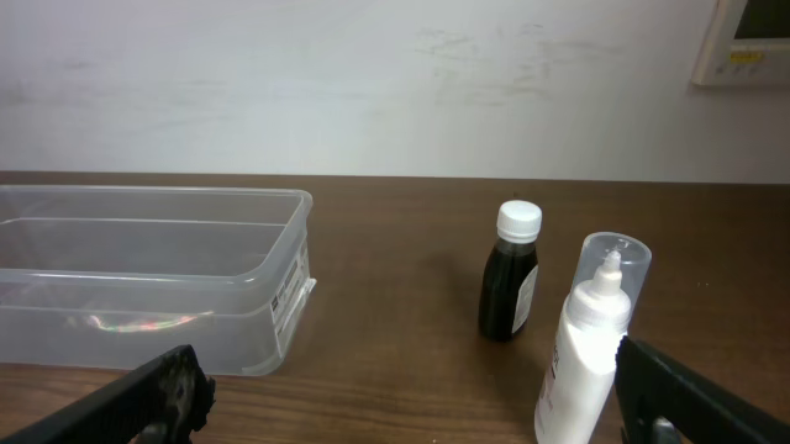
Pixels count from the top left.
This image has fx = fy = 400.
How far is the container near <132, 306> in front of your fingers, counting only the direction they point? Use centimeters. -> approximately 15.0 centimeters
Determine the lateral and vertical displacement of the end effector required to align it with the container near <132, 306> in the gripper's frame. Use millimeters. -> 178 millimeters to the left; 95 millimeters down
